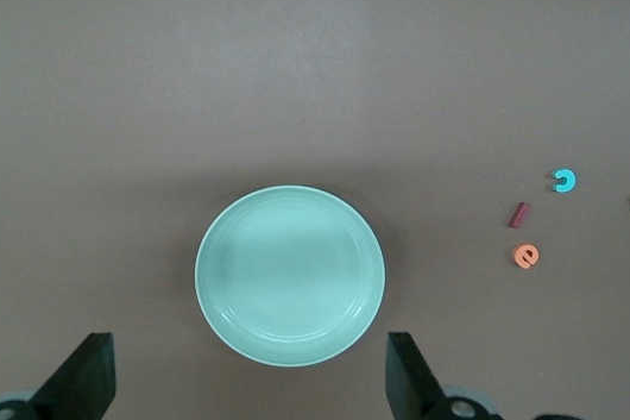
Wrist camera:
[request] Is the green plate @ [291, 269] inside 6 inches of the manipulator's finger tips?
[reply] no
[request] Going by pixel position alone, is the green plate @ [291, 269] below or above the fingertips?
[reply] above
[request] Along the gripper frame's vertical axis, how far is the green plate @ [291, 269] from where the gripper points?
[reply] 3.0 inches down
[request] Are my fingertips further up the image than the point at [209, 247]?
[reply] no
